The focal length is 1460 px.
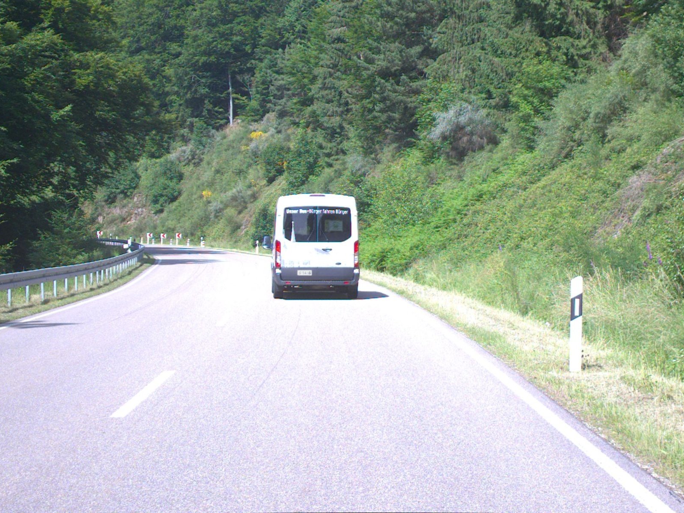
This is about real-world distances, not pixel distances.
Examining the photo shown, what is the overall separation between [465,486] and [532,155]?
53966 millimetres

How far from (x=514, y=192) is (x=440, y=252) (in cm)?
369

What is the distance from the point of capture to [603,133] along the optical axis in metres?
44.0

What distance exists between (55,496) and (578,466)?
3.50 metres

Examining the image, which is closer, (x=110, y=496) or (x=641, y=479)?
(x=110, y=496)

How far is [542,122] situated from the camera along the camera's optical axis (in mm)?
62832

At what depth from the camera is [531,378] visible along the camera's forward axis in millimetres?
15544

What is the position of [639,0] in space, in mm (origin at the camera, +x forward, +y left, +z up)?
(66098, -13470, 11528)

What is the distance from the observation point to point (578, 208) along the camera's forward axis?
41.3 m

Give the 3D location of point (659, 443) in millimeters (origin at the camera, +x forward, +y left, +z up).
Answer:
(10412, -2264, -1328)

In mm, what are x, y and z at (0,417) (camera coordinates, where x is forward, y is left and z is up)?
(12213, 2837, -1323)

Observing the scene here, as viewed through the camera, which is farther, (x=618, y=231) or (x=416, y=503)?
(x=618, y=231)

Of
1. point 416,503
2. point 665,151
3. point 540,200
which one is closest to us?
point 416,503

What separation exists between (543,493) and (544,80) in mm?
55793

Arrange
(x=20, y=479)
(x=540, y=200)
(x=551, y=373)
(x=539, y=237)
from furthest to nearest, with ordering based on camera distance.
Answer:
1. (x=540, y=200)
2. (x=539, y=237)
3. (x=551, y=373)
4. (x=20, y=479)

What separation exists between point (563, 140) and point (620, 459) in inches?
1744

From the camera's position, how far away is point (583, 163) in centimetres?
4942

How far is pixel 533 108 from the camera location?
62.4m

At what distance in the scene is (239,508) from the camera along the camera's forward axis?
8.18 m

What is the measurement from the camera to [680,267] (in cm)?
2265

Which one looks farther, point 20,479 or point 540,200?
point 540,200

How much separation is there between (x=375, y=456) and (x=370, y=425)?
1.56 m

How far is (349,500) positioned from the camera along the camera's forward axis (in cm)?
839
